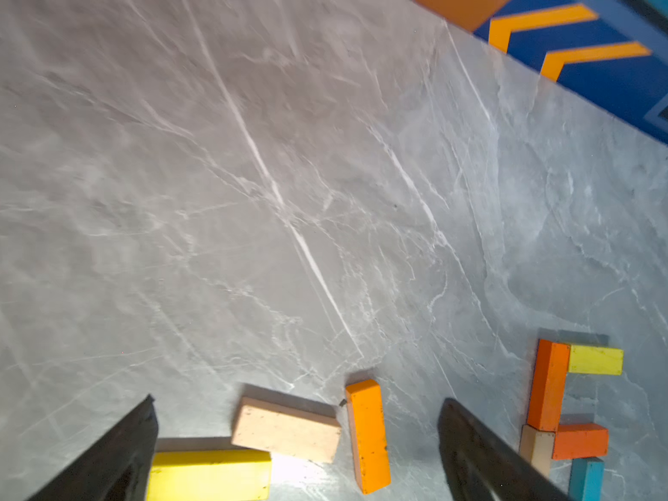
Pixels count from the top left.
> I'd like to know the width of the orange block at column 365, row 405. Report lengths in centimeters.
3.1 cm
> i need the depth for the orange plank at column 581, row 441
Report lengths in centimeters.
32.5 cm
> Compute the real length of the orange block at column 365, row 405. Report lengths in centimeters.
9.2 cm
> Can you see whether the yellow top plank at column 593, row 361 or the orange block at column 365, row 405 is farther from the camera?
the yellow top plank
